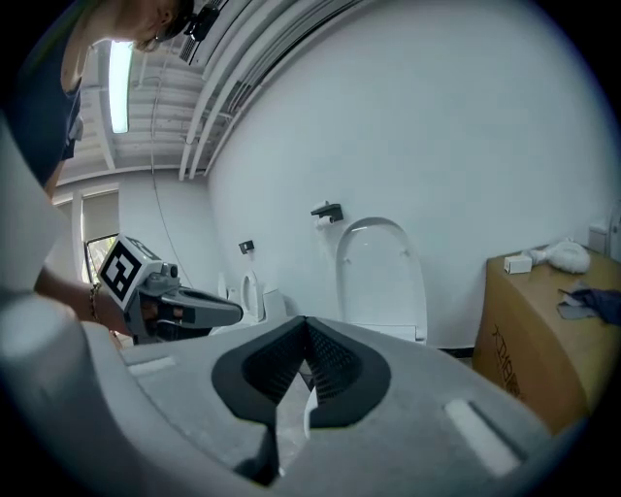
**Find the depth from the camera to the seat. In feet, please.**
Looks like 1.9ft.

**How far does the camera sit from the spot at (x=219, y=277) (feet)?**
The spot at (x=219, y=277) sits about 5.9ft away.

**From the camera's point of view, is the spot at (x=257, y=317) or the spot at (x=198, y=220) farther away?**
My answer is the spot at (x=198, y=220).

